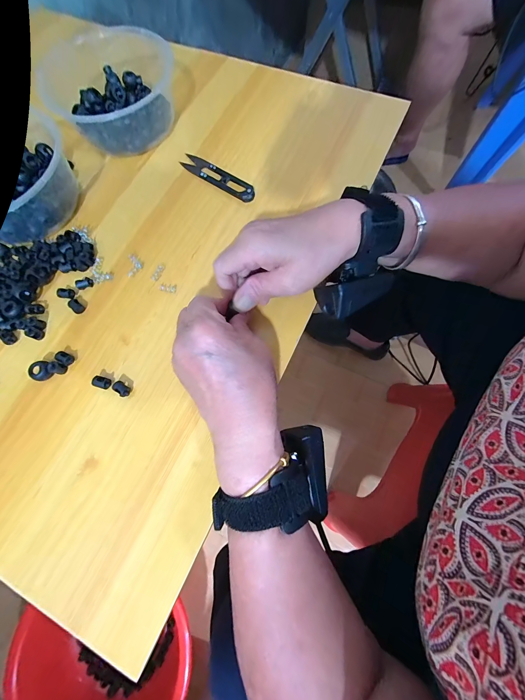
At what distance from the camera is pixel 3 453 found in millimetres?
225

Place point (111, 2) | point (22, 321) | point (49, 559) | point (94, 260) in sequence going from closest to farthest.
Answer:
point (49, 559), point (22, 321), point (94, 260), point (111, 2)

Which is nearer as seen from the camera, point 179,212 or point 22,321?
point 22,321

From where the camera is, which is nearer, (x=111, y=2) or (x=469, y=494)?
(x=469, y=494)

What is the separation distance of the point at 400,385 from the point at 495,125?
0.652 metres

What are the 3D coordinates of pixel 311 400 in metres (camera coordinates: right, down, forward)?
(0.129, 0.133, 0.714)

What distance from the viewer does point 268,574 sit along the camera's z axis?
0.506 feet

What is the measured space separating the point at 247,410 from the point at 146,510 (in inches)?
4.76

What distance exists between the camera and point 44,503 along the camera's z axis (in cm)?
21.2

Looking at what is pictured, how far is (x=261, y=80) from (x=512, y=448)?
1.444ft

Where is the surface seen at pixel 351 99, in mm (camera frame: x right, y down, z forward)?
(106, -298, 320)

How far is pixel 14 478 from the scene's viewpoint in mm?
219

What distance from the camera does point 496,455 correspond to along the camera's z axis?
0.165 m

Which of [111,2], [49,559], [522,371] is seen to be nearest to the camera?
[522,371]

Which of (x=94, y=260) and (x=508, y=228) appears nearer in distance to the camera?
(x=508, y=228)

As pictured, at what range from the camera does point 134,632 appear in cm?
18.2

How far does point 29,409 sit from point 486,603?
330 millimetres

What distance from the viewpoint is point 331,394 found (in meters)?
0.718

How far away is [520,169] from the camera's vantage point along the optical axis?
2.832 feet

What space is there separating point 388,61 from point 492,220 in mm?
1000

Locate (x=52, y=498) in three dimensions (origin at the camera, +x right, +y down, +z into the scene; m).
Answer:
(-0.166, 0.117, 0.213)

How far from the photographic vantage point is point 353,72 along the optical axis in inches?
33.62

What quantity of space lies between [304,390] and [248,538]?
1.876 ft
